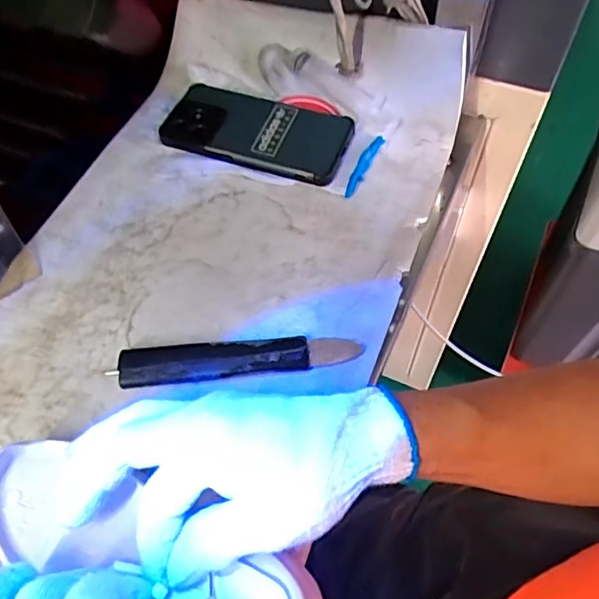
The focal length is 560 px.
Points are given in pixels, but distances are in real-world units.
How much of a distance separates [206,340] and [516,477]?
224 mm

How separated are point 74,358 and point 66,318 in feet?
0.114

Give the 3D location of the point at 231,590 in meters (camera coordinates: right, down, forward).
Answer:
(-0.037, 0.160, 0.307)

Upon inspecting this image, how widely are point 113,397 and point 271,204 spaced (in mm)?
202

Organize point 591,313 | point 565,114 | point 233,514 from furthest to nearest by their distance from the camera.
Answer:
1. point 565,114
2. point 591,313
3. point 233,514

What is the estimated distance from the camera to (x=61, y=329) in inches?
16.36

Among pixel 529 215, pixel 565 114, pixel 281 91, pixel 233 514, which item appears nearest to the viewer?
pixel 233 514

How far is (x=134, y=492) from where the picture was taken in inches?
13.32

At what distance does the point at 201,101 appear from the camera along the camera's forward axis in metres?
0.519

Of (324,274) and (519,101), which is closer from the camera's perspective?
(324,274)

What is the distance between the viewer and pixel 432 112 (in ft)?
1.630

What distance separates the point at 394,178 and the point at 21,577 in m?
0.398

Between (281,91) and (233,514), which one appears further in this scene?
(281,91)

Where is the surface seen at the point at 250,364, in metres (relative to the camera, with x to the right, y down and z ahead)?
(-0.034, 0.045, 0.386)

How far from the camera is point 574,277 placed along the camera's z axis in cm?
80.8

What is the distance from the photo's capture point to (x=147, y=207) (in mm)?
478

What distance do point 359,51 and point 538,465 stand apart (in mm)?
375

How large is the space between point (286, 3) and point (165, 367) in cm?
36.5

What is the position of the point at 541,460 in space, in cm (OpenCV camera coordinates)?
(14.2, 9.4, 32.8)

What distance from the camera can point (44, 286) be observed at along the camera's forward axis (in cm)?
43.6

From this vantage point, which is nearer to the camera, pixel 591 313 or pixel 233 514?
pixel 233 514

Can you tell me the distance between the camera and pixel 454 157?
51.9cm

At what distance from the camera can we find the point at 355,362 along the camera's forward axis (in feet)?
1.298
